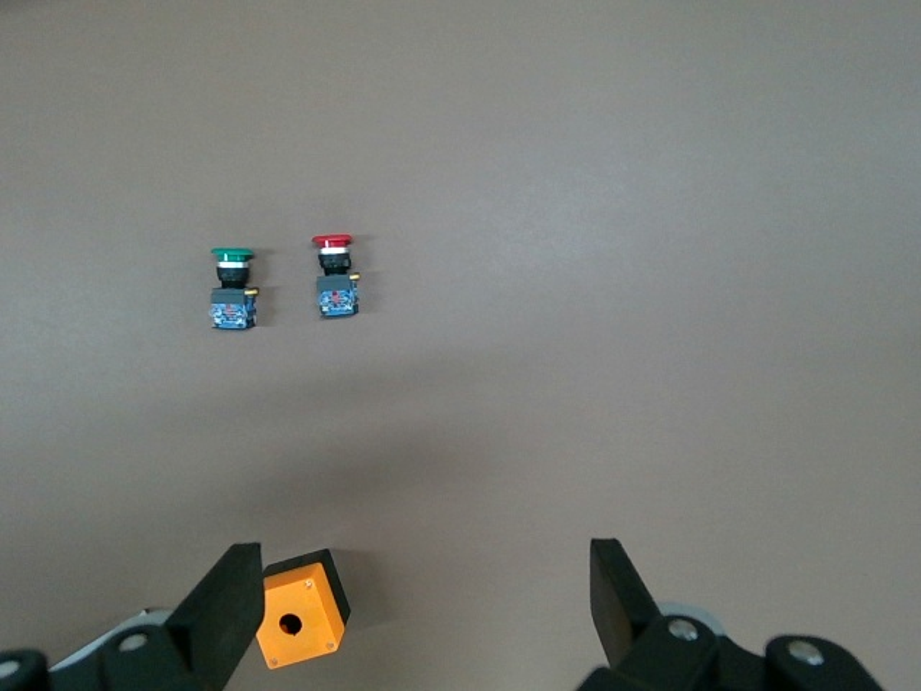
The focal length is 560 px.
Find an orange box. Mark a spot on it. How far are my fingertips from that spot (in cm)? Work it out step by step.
Where the fingertips would meet: pixel (427, 550), depth ≈ 16.4 cm
Orange box: pixel (308, 611), depth ≈ 52.9 cm
Forward = object depth − fingertip depth = 52.9 − 16.4 = 36.5 cm
Right of the fingertips ≈ -13.8 cm
Down from the fingertips ≈ 19.2 cm
Distance = √(forward² + right² + down²) = √(36.5² + (-13.8)² + 19.2²) = 43.5 cm
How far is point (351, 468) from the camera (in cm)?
57.9
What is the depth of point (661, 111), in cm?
53.7
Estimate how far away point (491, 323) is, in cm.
56.2
